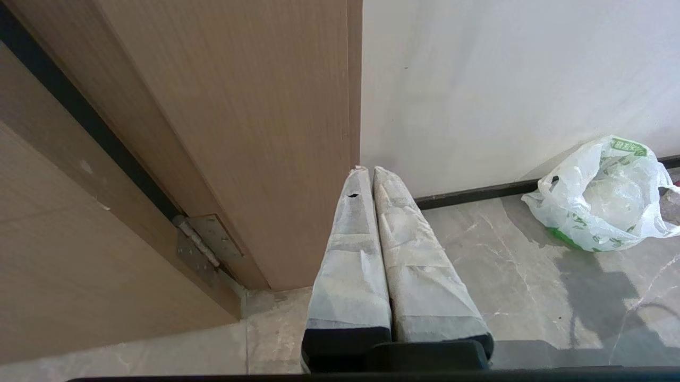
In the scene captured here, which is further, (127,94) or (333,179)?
(333,179)

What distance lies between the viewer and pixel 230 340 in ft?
2.390

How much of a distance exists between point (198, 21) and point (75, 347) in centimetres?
75.8

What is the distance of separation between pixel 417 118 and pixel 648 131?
0.601 meters

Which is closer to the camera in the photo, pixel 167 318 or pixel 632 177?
pixel 167 318

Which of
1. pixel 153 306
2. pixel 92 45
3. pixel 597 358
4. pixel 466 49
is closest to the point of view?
pixel 92 45

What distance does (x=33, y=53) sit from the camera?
27.5cm

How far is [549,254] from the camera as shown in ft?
2.705

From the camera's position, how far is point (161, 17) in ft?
0.830

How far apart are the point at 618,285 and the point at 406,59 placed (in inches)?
28.39

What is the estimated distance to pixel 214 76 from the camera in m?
0.300

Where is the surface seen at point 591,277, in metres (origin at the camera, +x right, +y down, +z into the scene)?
(0.576, 0.188, 0.791)

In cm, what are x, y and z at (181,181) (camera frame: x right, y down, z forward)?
(-20.2, -1.9, 43.3)

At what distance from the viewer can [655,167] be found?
720 millimetres

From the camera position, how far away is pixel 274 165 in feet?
1.356

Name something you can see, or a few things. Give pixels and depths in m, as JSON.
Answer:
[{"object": "trash bag", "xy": [600, 197], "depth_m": 0.739}]

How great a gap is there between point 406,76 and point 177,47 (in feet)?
1.198

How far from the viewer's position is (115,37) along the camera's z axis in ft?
0.865
